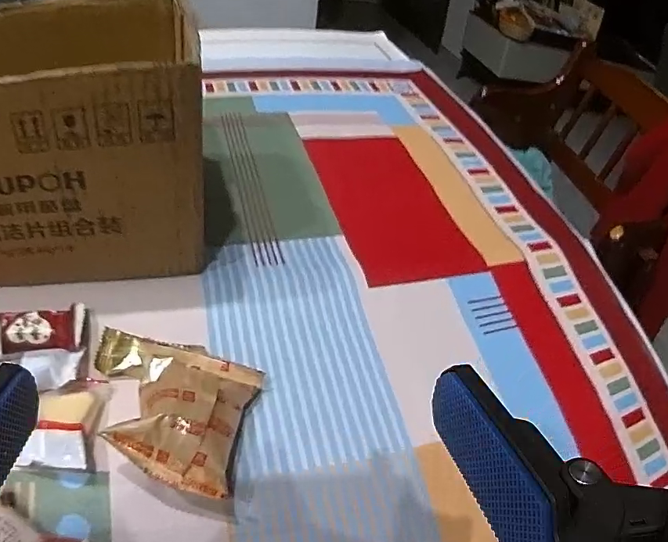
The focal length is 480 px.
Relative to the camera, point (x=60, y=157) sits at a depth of 0.206 m.
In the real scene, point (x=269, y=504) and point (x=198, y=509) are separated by 0.034 m, point to point.
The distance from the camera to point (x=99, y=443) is 0.216 m.
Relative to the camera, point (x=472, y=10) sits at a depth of 2.196 m.
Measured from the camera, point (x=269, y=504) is 0.216 m away.
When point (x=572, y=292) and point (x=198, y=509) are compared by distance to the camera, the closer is point (x=198, y=509).
